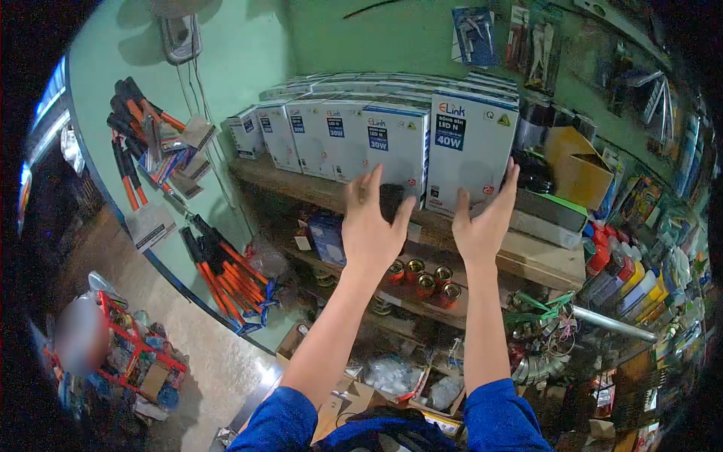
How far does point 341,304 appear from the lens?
0.316 m

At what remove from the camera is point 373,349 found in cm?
105.6

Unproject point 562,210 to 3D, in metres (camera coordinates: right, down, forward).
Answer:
(0.317, -0.037, 0.294)

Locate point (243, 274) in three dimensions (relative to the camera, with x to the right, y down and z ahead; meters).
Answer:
(-0.479, 0.154, 0.746)

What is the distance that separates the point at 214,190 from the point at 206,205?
70mm

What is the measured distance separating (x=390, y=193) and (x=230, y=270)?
0.642 m

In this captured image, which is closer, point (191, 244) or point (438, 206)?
point (438, 206)

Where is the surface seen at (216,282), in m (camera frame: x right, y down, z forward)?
(-0.549, 0.175, 0.659)

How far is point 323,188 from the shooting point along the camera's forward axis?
0.633m

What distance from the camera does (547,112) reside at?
1.153ft

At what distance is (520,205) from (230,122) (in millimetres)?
788

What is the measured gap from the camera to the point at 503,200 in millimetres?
282

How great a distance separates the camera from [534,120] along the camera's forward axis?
377 millimetres

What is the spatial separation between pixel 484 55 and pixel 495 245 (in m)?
0.515

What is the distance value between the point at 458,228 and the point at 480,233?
34 mm

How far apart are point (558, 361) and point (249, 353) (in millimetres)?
1848

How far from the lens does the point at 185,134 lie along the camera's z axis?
446 mm

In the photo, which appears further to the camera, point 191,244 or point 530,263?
point 191,244

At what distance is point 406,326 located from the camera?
93.7 cm

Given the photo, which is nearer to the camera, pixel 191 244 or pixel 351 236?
pixel 351 236

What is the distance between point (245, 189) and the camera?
27.21 inches
